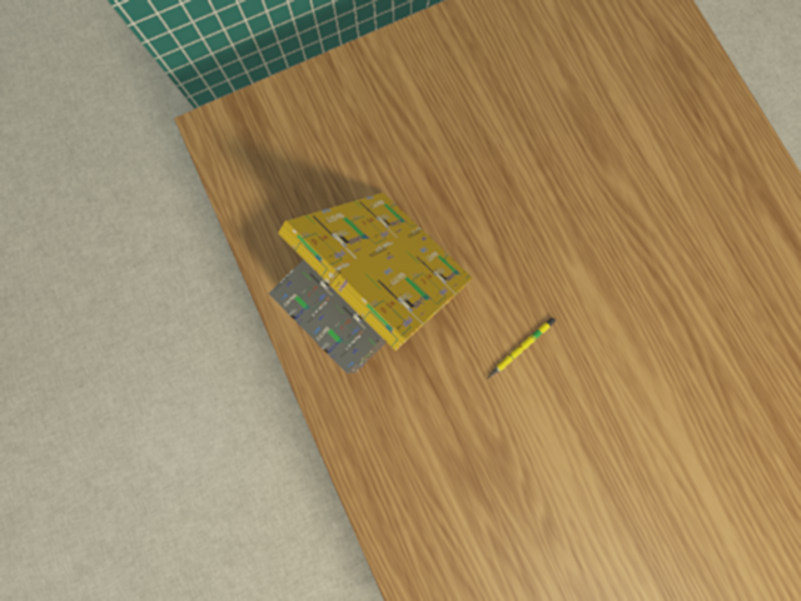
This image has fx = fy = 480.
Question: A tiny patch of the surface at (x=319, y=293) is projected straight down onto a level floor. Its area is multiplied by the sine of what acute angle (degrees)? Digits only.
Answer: 90

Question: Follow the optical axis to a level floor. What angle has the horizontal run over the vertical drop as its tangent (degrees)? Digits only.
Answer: 8

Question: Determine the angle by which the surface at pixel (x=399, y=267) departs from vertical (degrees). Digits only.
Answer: 38

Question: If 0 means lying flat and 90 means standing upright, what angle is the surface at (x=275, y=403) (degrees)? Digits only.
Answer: 0

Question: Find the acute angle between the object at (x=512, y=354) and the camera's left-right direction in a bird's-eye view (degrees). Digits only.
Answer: 41

